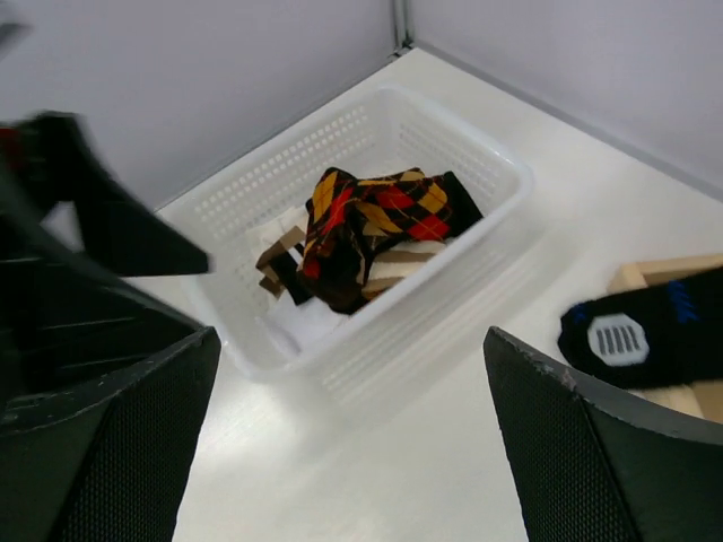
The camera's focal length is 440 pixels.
[request] Find the distance between the point at (159, 429) and the camera. [cm] A rough figure will do. Spell it out.
[reply] Eleven centimetres
[request] Is the distance from the camera to the white slotted basket at (497, 158) greater than the distance to the point at (298, 365)? Yes or no?
[reply] Yes
[request] Depth of the point at (670, 433) from the viewer, in cm? A rough figure will do. Spell it out.
[reply] Seven centimetres
